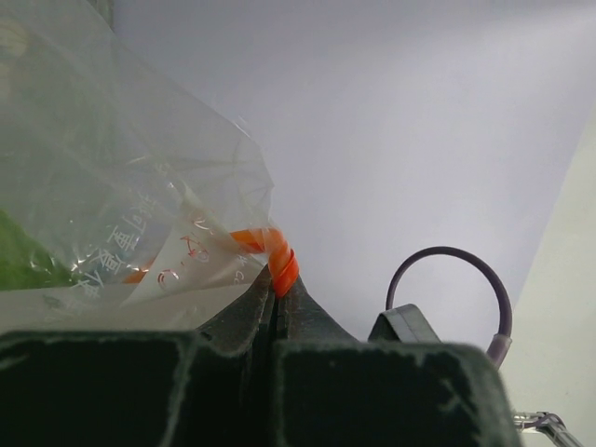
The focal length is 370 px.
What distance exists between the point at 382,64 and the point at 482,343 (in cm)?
66.5

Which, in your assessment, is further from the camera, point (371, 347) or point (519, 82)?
point (519, 82)

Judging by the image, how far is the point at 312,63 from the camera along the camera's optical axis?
0.620 m

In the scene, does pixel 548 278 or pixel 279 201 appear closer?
pixel 279 201

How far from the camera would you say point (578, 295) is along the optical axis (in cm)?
84.5

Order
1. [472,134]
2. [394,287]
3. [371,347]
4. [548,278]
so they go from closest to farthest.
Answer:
1. [371,347]
2. [472,134]
3. [394,287]
4. [548,278]

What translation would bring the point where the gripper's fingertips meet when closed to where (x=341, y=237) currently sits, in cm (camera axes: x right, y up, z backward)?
(8.5, -0.3, -56.8)

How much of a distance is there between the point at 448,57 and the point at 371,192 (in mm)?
271

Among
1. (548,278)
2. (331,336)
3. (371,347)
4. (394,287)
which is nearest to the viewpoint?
(371,347)

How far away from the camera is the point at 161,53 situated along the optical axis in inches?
23.47

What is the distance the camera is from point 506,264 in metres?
0.776

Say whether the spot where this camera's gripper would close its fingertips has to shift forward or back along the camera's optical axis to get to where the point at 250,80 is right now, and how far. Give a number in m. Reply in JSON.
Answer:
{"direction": "forward", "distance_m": 0.470}

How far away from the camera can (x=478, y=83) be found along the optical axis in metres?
0.652

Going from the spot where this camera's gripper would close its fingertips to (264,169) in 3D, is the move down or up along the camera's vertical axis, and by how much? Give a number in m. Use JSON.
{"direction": "up", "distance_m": 0.119}

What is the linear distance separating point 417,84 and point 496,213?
0.311 metres

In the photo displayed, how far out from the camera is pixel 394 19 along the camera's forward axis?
612 millimetres

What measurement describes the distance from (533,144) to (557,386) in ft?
2.106

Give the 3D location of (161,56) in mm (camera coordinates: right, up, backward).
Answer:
(-224, 280, -597)

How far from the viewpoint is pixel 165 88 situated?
60.1 centimetres

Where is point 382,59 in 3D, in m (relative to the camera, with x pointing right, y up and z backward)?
(0.147, 0.288, -0.627)

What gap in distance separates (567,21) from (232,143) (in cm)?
62.4

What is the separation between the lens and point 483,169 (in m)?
0.704

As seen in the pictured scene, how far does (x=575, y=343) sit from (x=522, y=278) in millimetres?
270

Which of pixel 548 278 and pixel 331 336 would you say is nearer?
pixel 331 336

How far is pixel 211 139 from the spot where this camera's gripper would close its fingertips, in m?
0.523

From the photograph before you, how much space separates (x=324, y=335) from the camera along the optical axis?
0.269ft

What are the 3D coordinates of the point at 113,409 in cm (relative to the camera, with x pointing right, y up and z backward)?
(-1.8, -1.8, -3.4)
